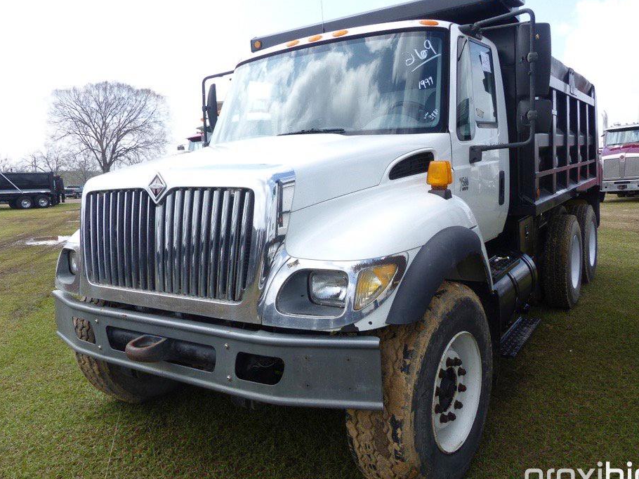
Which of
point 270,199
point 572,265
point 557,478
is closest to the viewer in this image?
point 270,199

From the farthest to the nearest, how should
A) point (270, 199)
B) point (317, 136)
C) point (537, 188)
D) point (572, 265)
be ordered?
point (572, 265)
point (537, 188)
point (317, 136)
point (270, 199)

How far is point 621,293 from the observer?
20.7 feet

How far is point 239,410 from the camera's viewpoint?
11.8ft

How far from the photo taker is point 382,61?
3.47 m

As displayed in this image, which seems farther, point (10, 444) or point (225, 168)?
point (10, 444)

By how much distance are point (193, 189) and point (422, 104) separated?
1.65m

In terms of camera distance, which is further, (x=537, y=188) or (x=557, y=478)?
(x=537, y=188)

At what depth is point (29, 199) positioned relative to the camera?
35595mm

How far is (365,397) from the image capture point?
2.20 meters

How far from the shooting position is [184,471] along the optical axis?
9.61 ft

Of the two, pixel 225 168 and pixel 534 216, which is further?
pixel 534 216

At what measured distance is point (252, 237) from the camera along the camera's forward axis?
235cm

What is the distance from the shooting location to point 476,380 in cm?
292

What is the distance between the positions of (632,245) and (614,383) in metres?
7.09

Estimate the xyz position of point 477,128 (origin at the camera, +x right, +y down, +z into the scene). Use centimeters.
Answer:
(114, -81, 380)

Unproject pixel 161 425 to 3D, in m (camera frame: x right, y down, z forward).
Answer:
(-1.04, 1.23, 3.44)

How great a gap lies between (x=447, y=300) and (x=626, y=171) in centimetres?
1987

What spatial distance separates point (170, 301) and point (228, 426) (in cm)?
121

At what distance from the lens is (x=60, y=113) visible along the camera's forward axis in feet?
178

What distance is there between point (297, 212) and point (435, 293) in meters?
0.75

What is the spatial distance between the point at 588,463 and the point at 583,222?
176 inches

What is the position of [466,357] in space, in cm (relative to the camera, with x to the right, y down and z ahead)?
(82, 66, 291)
